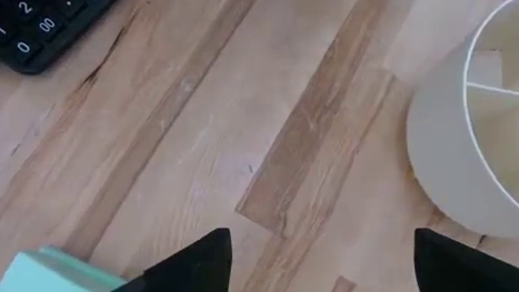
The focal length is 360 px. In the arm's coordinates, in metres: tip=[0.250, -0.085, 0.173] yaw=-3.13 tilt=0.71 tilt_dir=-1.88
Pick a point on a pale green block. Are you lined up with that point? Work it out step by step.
Pale green block: pixel (50, 282)
Spot straight below the gripper: (249, 278)
Error right in the image: about -0.116 m
Error up in the image: about -0.006 m
Image right, in the arm's axes = (cos(yaw), sin(yaw)) = (cos(-3.13), sin(-3.13)) = (-1.000, -0.012)
Image up, in the arm's axes = (-sin(yaw), cos(yaw)) = (0.012, -1.000)
Move = error right * image right + error up * image up = -0.116 * (-1.000, -0.012) + (-0.006) * (0.012, -1.000) = (0.116, 0.007) m
Target = tip + move = (0.250, -0.085) + (0.116, 0.007) = (0.366, -0.078) m
Distance to move = sqrt(0.116^2 + 0.007^2) = 0.116 m
Lined up (within 0.02 m)? 0.116 >= 0.02, so no
